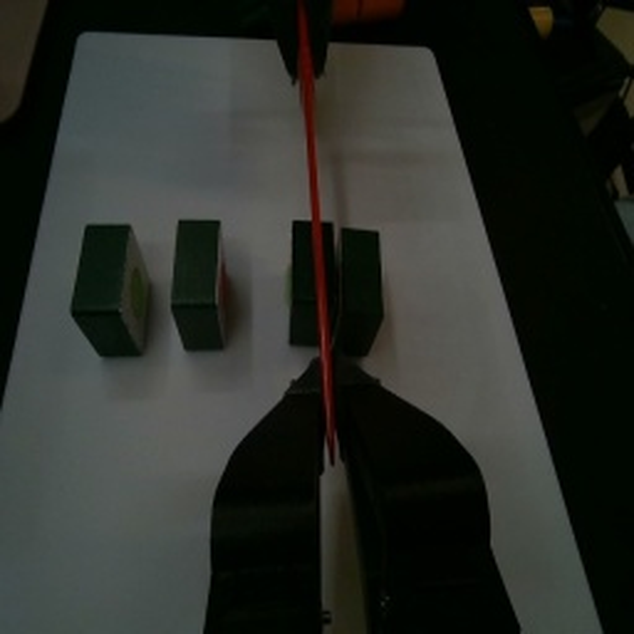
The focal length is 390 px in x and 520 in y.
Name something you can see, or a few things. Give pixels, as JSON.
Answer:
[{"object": "white board", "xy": [471, 224]}]

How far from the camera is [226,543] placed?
0.070m
